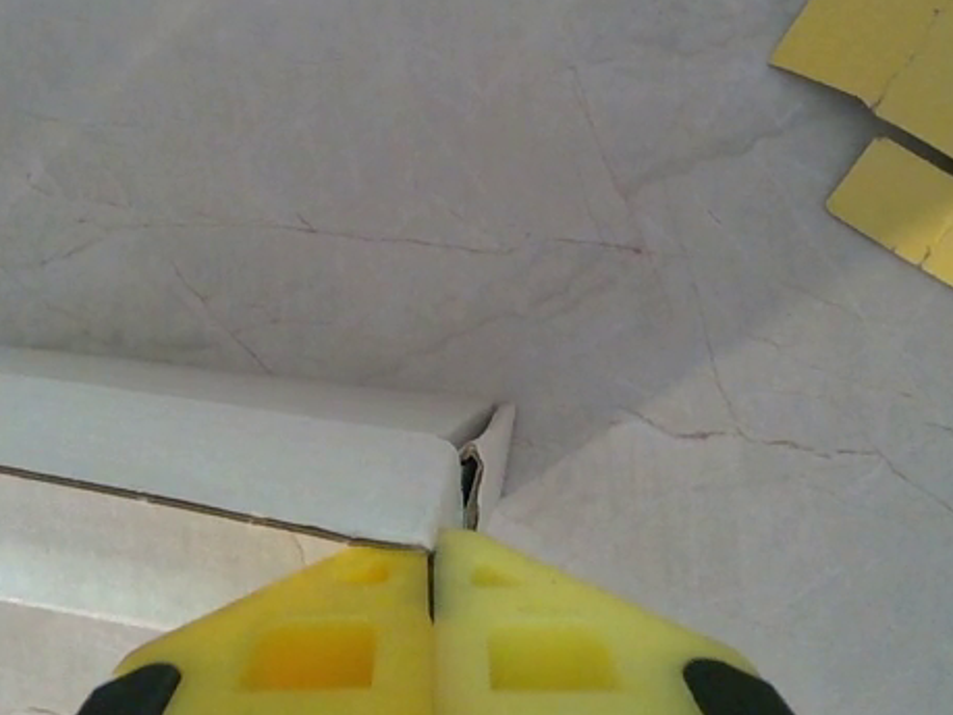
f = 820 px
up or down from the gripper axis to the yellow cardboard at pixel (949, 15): Up.
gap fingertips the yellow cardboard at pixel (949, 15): 8.4 in.
